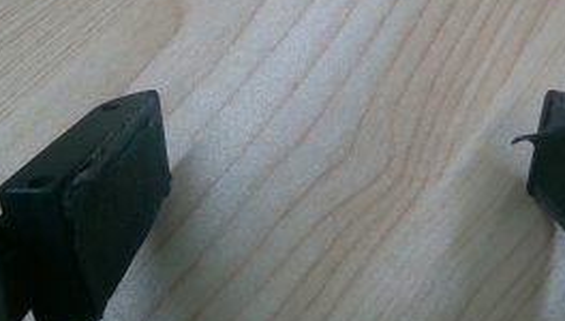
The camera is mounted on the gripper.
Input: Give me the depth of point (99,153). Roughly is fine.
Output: Around 7 centimetres.
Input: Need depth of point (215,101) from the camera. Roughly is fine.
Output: Around 11 centimetres.
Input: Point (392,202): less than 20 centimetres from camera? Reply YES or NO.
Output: YES.
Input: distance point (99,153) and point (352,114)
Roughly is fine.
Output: Around 6 centimetres.
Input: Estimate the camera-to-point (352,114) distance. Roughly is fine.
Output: Around 11 centimetres.
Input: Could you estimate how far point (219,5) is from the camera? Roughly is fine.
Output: Around 12 centimetres.
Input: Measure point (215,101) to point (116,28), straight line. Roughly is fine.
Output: Around 3 centimetres.
